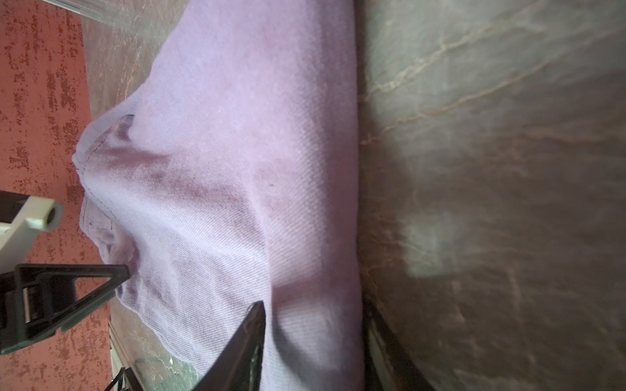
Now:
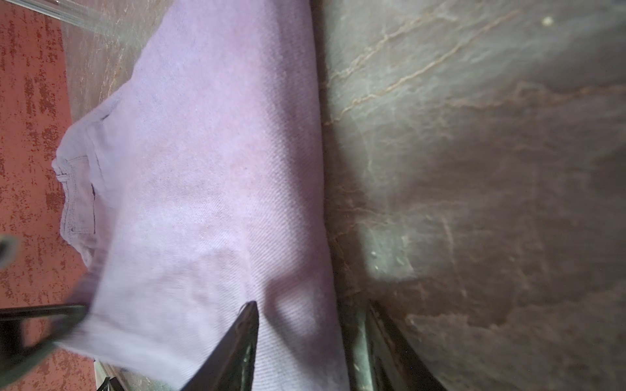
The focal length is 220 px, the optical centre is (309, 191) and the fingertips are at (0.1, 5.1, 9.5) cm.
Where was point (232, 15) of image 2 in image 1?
[261, 10]
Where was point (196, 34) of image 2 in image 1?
[218, 28]
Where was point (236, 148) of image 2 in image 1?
[264, 158]
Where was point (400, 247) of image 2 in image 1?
[449, 293]
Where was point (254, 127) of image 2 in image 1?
[286, 145]
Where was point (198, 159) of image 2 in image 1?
[223, 163]
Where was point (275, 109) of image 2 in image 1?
[313, 127]
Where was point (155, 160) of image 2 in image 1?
[173, 159]
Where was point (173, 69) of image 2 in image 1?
[193, 65]
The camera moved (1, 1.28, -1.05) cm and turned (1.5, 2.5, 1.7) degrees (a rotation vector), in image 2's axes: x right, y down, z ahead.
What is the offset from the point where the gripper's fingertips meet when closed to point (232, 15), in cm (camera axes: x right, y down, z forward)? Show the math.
In image 1: (261, 10)
Lens distortion: small
Without the rotation = (261, 10) rotated by (-1.5, -2.5, -1.7) degrees = (247, 19)
Disparity in x = 247 - 232 = 15 px
Pixels from centre = 247 - 309 = -62 px
Depth = (focal length · move right - pixels from centre · move ahead) / disparity = (220 · 1 - (-62) · (-1.05)) / 15 = (220 - 65.1) / 15 = 154.9 / 15 = 10.3 cm
Right of the camera ≈ -3.6 cm
Down from the camera ≈ -7.7 cm
Offset = (right, down, depth) - fingertips = (-3.6, -7.7, 10.3) - (0.1, 5.1, 9.5) = (-3.7, -12.8, 0.8) cm
Would the fingertips close on that exact spot? no
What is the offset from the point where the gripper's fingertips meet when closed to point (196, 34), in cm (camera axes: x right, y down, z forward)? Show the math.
In image 1: (218, 28)
Lens distortion: small
Without the rotation = (218, 28) rotated by (-1.5, -2.5, -1.7) degrees = (204, 37)
Disparity in x = 204 - 196 = 8 px, too small to triangulate
Estimated depth ≈ 11.4 cm
Right of the camera ≈ -5.8 cm
Down from the camera ≈ -7.6 cm
Offset = (right, down, depth) - fingertips = (-5.8, -7.6, 11.4) - (0.1, 5.1, 9.5) = (-5.9, -12.7, 1.9) cm
Would the fingertips close on that exact spot? no
